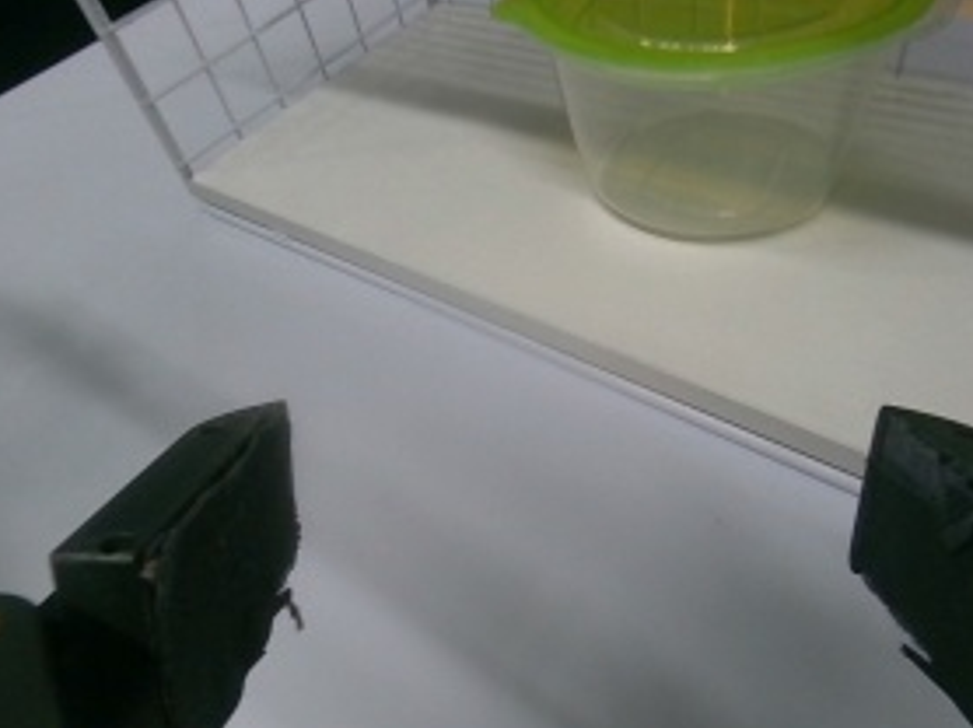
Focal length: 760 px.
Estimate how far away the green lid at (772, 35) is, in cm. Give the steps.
Actual size ≈ 8.4 cm
Edges: (533, 35), (904, 35)
Size in the image = 904 - 533 = 371 px
Distance = focal length · actual size / size in the image = 760 · 8.4 / 371 = 17.2 cm
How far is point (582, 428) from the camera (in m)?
0.204
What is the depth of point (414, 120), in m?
0.292
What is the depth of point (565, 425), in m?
0.205
